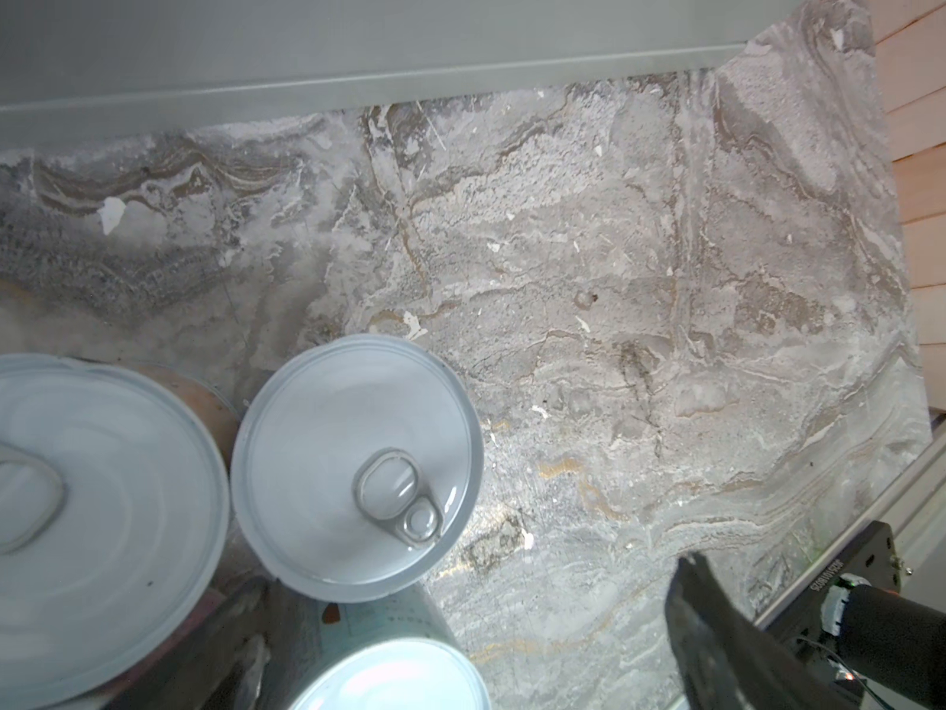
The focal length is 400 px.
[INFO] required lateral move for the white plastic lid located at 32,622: Left
